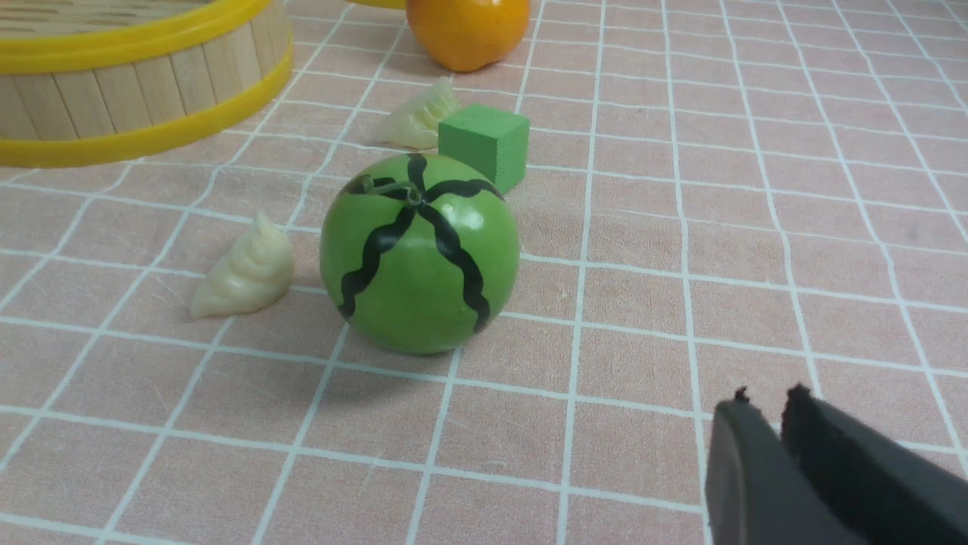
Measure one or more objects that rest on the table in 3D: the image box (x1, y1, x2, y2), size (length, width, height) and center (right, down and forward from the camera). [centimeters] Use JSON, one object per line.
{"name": "green toy watermelon", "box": [320, 153, 520, 354], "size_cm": [6.8, 4.5, 7.5], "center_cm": [-2.3, 0.3, 25.5]}
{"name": "white toy dumpling", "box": [189, 211, 296, 319], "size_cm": [4.5, 2.3, 2.4], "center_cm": [-9.9, 0.3, 29.0]}

